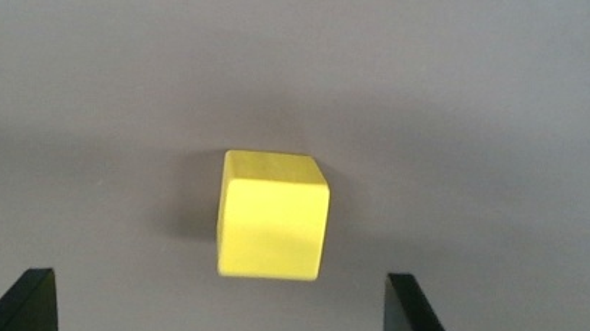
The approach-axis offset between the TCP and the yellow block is 4.0 in.
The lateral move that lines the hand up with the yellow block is 0.7 in to the right.
